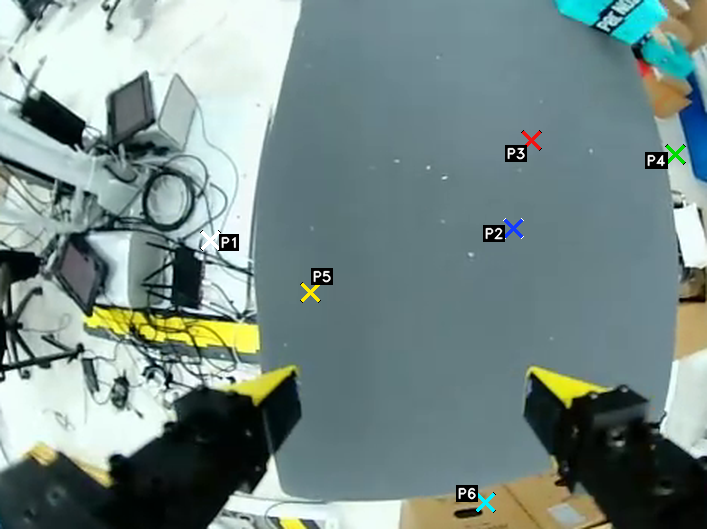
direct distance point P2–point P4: 2100 millimeters
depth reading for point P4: 1150 millimeters
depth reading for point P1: 1041 millimeters
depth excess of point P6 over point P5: 545 millimeters
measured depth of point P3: 365 millimeters
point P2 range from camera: 359 millimeters
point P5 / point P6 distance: 1167 millimeters
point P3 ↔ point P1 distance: 1010 millimeters
